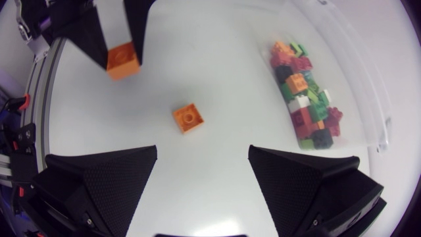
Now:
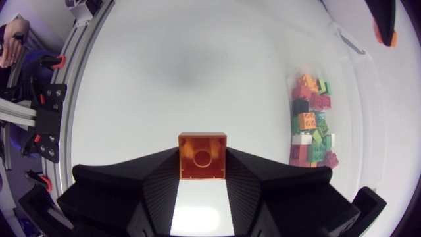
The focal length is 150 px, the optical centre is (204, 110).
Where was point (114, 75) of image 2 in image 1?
[81, 98]
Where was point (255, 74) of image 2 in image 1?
[227, 55]
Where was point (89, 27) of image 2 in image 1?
[48, 59]
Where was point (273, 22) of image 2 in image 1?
[228, 6]
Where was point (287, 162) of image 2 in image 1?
[293, 131]
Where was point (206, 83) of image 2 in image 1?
[180, 78]
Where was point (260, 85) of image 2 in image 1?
[237, 65]
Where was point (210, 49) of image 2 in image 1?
[173, 44]
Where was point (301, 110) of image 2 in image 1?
[287, 75]
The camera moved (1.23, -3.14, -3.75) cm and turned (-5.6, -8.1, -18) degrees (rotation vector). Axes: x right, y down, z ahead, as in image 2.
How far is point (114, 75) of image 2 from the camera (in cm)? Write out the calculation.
In image 1: (81, 98)
Lens distortion: too large to triangulate
Estimated depth: about 25.5 cm
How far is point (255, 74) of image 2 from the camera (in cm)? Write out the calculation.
In image 1: (227, 55)
Lens distortion: small
Corrected for the turn = (227, 55) rotated by (5.6, 8.1, 18) degrees = (270, 49)
Parallax in y = 49 - 74 = -25 px
Pixels from centre = 49 - 110 = -61 px
Depth = (focal length * move down - pixels from centre * move ahead) / parallax = (150 * (-3.14) - (-61) * (-3.75)) / (-25) = (-471 - 228.75) / (-25) = -699.75 / (-25) = 28.0 cm
